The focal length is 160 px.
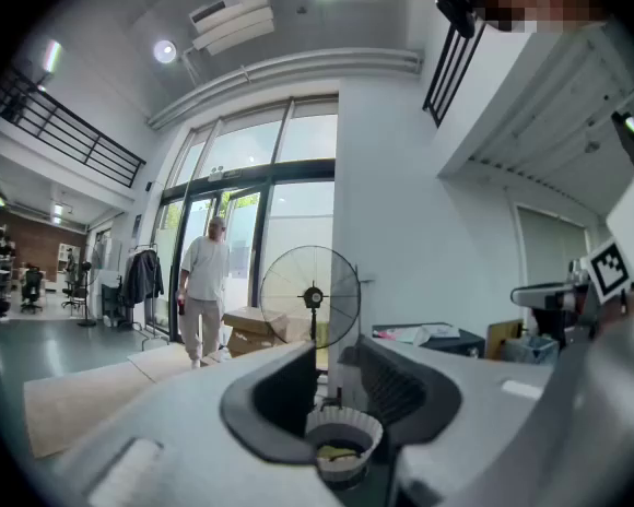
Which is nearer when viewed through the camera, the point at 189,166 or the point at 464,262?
the point at 464,262

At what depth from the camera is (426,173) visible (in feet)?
4.926

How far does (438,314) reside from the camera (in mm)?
1255

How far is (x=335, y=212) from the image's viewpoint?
1.594 m

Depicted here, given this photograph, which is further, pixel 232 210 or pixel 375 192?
pixel 232 210

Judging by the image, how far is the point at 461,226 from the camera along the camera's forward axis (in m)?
1.346

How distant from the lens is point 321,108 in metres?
2.366

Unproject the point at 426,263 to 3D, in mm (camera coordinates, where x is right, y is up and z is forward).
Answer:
(1035, -93, 1360)

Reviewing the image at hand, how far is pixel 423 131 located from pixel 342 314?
7.915 ft

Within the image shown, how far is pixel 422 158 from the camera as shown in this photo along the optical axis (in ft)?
5.039

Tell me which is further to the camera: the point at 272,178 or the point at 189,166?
the point at 189,166

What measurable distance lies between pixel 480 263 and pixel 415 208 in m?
0.925

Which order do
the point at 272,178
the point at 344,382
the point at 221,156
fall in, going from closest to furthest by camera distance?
the point at 344,382
the point at 272,178
the point at 221,156

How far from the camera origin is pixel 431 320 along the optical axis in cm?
126.0

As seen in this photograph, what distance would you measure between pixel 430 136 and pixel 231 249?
2993mm

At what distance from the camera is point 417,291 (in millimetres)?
1336

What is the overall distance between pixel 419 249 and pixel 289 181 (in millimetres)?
1813

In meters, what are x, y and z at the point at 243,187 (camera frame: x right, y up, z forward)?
(-1.087, 0.968, 2.253)

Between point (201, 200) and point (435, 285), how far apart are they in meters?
3.407

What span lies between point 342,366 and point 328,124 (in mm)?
3165

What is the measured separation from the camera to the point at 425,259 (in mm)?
1369

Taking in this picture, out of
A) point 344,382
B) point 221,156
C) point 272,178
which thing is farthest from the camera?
point 221,156

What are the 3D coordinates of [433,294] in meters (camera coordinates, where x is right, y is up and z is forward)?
(1.086, -0.382, 1.299)
